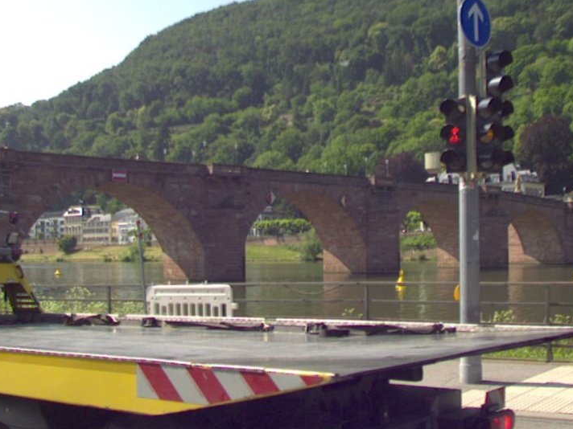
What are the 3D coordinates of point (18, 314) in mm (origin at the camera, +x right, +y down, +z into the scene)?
(-2545, 927, 7479)

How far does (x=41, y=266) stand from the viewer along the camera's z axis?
25.6 ft

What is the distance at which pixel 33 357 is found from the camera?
7782 mm

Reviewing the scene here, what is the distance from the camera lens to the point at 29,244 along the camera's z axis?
25.1ft

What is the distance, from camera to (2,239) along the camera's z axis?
7345 millimetres

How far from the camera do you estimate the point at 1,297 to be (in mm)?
7239

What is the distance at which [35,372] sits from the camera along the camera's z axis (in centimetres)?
763

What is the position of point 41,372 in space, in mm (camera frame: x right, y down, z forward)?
(-2410, 1510, 7708)

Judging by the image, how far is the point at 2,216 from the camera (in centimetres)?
742

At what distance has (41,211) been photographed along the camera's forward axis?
7.83 m

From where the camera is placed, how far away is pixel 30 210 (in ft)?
25.4
